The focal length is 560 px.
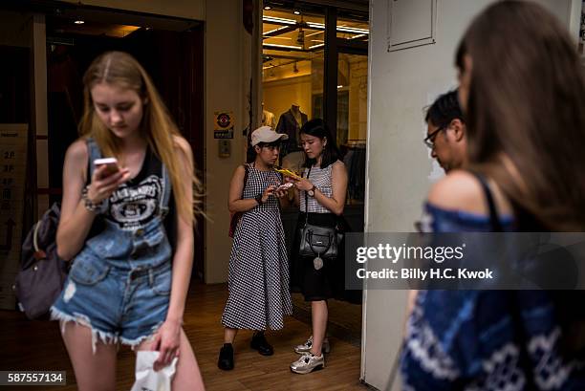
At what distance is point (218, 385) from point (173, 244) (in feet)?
6.14

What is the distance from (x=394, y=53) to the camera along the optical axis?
3.03 metres

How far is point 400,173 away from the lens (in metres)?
3.01

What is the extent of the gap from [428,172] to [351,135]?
11.5ft

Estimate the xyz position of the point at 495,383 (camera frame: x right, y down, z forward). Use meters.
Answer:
(0.35, 0.32, 0.95)

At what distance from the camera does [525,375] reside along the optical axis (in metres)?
0.96

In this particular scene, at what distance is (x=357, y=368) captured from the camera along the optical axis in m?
3.68

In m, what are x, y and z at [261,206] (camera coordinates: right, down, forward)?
(-0.21, 0.07, 3.78)

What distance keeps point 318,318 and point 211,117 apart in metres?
2.83

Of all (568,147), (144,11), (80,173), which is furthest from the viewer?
(144,11)

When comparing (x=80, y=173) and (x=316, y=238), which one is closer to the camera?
(x=80, y=173)

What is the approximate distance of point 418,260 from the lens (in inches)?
63.2

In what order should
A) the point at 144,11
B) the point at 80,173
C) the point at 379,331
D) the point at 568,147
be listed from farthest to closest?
the point at 144,11 > the point at 379,331 > the point at 80,173 > the point at 568,147

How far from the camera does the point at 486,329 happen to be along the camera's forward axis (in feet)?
3.06

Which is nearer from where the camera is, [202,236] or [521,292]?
[521,292]

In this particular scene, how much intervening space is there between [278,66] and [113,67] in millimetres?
4613

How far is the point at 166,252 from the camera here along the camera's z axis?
1694 millimetres

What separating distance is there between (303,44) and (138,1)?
6.03ft

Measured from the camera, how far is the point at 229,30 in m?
5.77

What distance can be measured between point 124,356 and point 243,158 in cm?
269

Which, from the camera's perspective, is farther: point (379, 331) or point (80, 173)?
point (379, 331)

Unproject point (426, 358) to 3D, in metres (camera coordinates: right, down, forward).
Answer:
(0.23, 0.28, 0.97)

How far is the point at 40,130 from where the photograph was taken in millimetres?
5035
